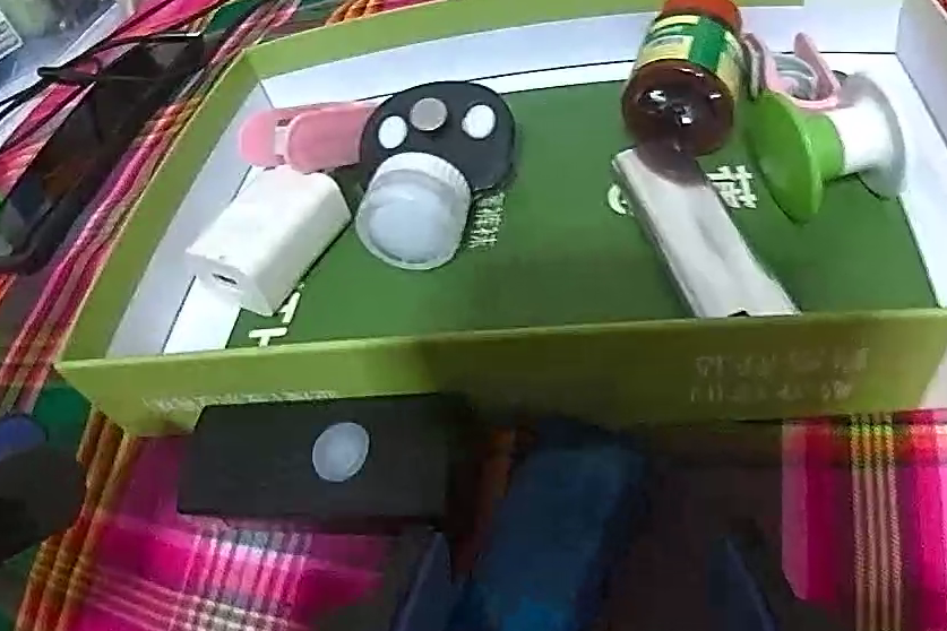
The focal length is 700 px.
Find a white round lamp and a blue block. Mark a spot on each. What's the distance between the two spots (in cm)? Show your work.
White round lamp: pixel (414, 206), depth ≈ 16.2 cm
Blue block: pixel (542, 582), depth ≈ 11.7 cm
Difference in the image plane ≈ 8.3 cm
Depth difference = 16.2 − 11.7 = 4.5 cm
Distance = √(difference in the image plane² + depth difference²) = √(8.3² + 4.5²) = 9.4 cm
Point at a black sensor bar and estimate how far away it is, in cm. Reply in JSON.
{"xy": [321, 464], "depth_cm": 12.8}
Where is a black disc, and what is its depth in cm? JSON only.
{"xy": [447, 127], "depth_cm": 18.5}
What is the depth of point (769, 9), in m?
0.200
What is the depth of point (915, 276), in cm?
15.6
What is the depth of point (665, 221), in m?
0.164
